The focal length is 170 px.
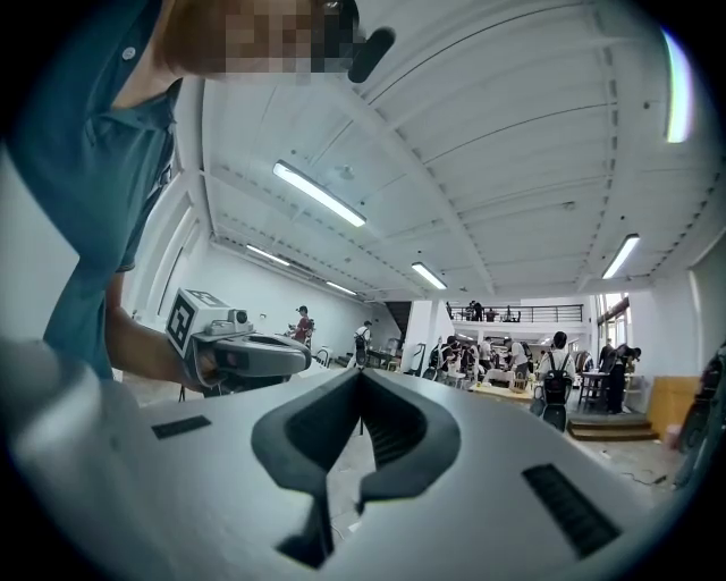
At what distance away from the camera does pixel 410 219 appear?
215.9 centimetres

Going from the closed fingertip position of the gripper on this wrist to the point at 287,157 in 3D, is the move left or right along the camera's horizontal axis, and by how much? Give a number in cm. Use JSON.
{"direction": "left", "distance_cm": 82.7}

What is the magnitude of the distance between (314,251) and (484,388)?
438.1 cm

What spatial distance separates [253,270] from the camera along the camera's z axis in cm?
459.2

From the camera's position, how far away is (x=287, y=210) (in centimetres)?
240.9

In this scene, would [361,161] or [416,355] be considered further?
[416,355]

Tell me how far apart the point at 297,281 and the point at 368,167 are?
4.431 metres

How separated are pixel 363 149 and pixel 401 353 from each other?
18.494 ft

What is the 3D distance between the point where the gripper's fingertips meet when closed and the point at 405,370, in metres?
5.434

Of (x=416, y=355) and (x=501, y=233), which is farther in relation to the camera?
(x=416, y=355)

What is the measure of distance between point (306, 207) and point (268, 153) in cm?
95.5

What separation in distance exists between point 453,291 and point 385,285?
1.981 meters

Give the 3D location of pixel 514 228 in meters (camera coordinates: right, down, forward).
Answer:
(1.917, -0.754, 1.686)

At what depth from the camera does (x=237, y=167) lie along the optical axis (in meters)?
1.707

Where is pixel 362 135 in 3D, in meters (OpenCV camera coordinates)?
(-0.006, -1.332, 1.203)

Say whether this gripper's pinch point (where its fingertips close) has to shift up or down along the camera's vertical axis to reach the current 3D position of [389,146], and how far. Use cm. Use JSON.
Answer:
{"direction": "up", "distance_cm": 119.2}

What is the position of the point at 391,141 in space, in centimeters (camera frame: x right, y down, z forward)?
(23.0, -117.1, 110.8)

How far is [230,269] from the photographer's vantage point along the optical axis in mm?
4257

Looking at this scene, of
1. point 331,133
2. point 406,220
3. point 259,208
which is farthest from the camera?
point 259,208

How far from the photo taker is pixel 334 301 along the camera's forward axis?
5.861 metres

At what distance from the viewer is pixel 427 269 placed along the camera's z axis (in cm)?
280.6

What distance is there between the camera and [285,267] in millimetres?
4933

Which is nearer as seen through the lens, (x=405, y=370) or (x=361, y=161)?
(x=361, y=161)

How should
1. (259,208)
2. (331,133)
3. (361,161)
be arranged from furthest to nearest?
(259,208)
(361,161)
(331,133)

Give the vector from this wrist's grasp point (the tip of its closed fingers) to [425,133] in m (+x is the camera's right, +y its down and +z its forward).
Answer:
(0.517, -1.309, 0.953)

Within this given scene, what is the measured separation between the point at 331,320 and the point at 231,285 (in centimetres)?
335.3

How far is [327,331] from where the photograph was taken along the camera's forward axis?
5.733 metres
